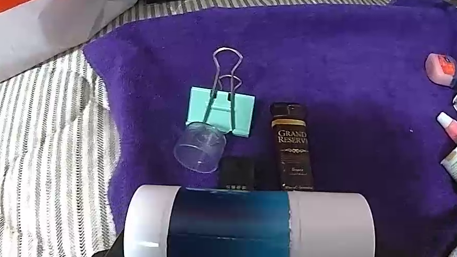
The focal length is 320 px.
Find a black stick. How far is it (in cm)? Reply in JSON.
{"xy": [236, 173], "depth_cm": 18.2}
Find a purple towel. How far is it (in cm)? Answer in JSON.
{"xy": [359, 66], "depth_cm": 25.9}
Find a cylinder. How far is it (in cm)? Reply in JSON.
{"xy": [234, 244], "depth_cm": 8.4}
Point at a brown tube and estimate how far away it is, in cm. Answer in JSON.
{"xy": [294, 147], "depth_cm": 19.6}
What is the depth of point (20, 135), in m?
0.198
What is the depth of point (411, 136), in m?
0.222
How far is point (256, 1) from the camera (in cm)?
31.1
